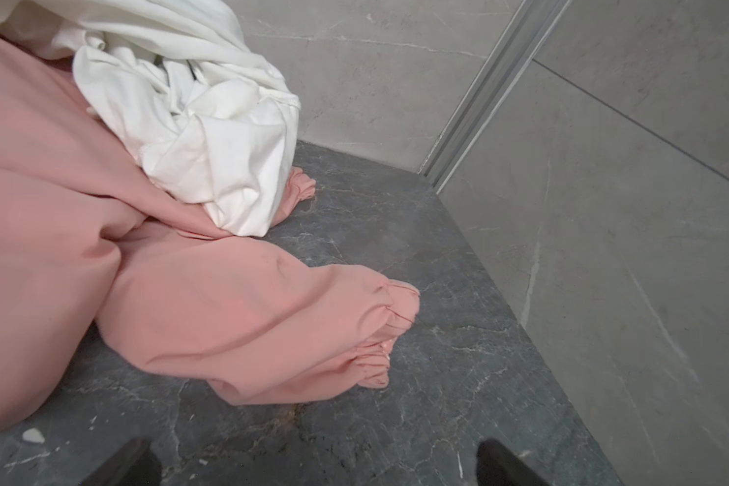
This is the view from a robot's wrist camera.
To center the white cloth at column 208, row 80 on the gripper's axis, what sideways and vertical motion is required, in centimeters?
Left 8 centimeters, up 9 centimeters.
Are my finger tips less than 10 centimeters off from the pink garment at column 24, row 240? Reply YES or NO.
NO
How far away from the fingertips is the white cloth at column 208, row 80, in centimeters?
27 centimeters.
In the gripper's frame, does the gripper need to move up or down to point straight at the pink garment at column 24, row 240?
Up.
